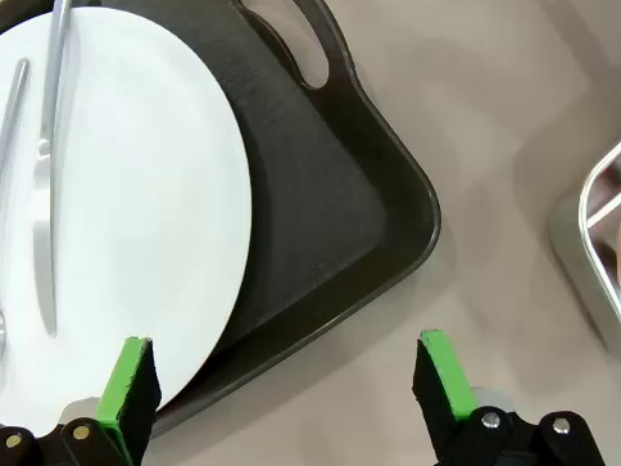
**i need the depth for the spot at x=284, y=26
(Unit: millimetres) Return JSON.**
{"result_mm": 253}

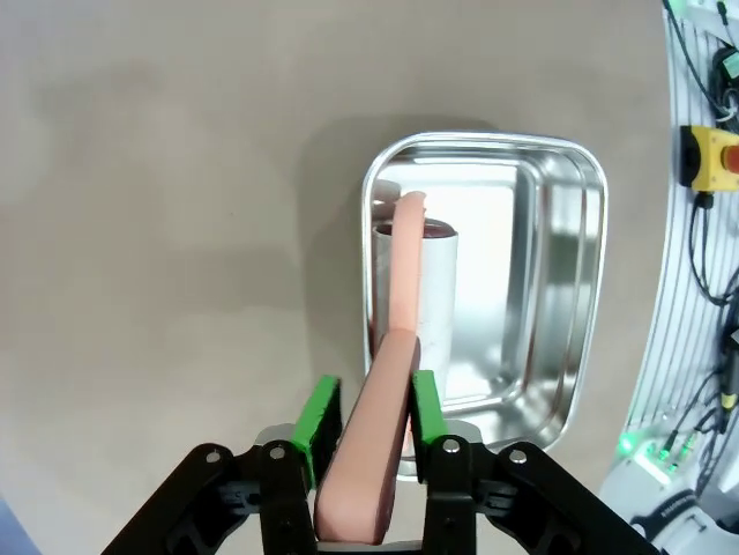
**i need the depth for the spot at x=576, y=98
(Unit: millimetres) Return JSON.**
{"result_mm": 226}

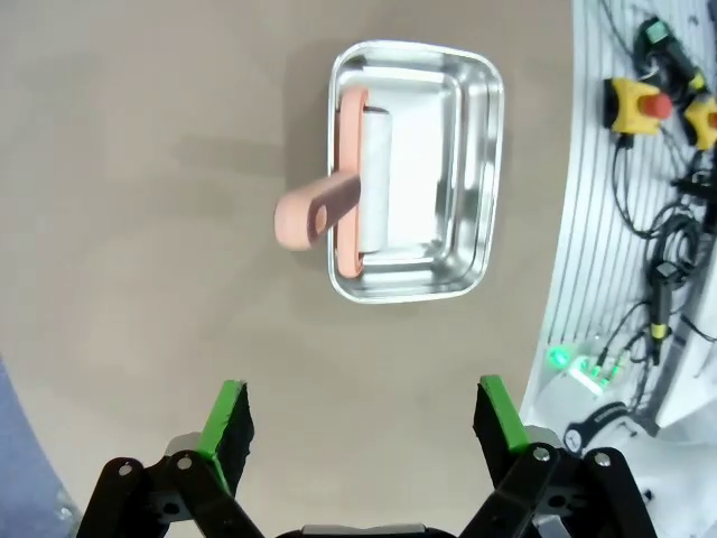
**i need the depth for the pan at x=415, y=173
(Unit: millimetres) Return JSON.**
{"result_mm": 332}

